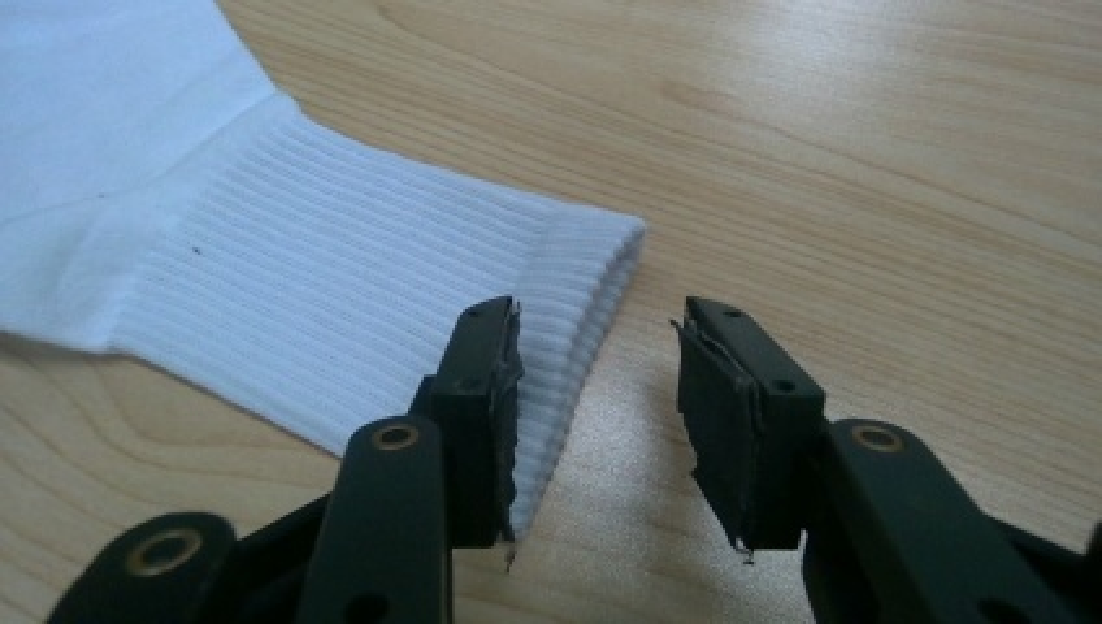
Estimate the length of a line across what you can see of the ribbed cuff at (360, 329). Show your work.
True size ~ 7.3 cm
Edge pixels: (314, 441), (429, 168)
Size in the image = sqrt((429 - 314)**2 + (441 - 168)**2) = 296 px
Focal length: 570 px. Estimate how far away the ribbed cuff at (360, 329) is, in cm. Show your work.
Distance = focal length * true size / size in the image = 570 * 7.3 / 296 = 14.1 cm
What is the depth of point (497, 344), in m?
0.082
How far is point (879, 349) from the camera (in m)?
0.124
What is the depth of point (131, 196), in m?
0.147
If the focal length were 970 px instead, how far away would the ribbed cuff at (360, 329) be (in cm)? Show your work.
Distance = focal length * true size / size in the image = 970 * 7.3 / 296 = 23.9 cm
